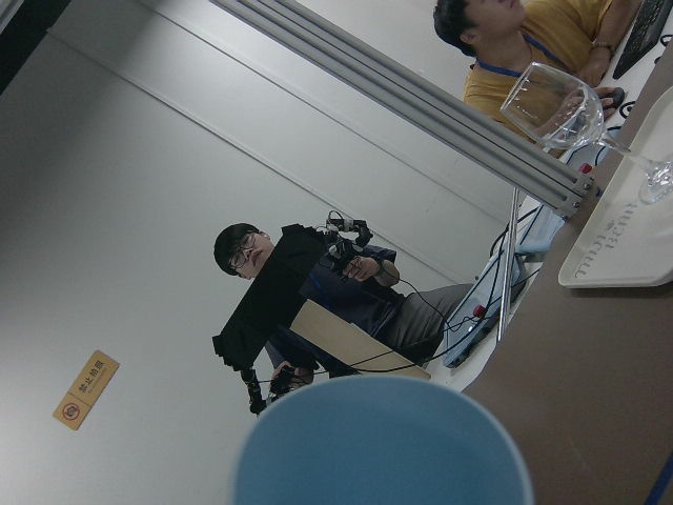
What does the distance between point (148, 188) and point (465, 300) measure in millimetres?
1940

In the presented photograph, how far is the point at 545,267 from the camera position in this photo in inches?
28.44

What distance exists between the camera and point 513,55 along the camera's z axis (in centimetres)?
151.1

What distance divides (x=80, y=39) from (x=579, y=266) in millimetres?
2948

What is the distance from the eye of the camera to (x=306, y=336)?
1317 millimetres

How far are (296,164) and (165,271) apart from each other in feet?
2.944

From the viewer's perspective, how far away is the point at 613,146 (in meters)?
0.540

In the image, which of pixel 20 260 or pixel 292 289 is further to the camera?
pixel 20 260

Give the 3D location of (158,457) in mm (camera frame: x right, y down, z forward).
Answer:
(-897, 1012, 2450)

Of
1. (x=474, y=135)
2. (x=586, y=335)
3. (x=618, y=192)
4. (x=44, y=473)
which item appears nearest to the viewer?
(x=586, y=335)

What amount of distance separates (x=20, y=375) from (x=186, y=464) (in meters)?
0.957

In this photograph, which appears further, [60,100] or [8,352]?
[60,100]

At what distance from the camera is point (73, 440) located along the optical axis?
2439 millimetres

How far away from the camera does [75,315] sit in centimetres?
251.5

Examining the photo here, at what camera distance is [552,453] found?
18.03 inches

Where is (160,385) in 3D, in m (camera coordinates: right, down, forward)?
(-0.901, 0.664, 2.492)

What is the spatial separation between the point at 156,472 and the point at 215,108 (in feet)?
6.292

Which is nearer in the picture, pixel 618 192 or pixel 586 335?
pixel 586 335

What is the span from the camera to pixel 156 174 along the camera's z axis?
8.603 ft

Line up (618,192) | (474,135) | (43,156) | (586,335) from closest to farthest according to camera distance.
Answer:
1. (586,335)
2. (618,192)
3. (474,135)
4. (43,156)

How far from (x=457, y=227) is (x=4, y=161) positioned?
2464mm

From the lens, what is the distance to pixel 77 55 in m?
2.675

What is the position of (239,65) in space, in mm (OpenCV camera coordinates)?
(-542, -1050, 2710)
